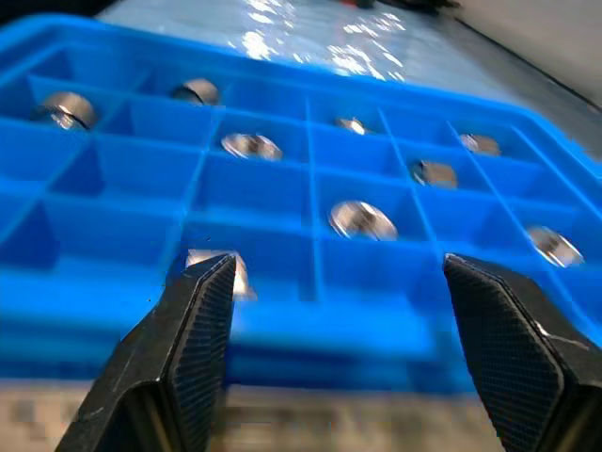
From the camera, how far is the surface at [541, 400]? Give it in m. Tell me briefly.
Close to 0.063 m.
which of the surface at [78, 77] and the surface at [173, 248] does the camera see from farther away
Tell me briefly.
The surface at [78, 77] is deeper.
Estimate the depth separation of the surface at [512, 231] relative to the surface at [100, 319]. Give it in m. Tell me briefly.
by 0.105 m
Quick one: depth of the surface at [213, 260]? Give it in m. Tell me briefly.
The surface at [213, 260] sits about 0.095 m away.
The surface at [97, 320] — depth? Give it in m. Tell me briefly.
That's 0.091 m.
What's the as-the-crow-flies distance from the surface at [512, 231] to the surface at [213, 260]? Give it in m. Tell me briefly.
About 0.170 m apart.
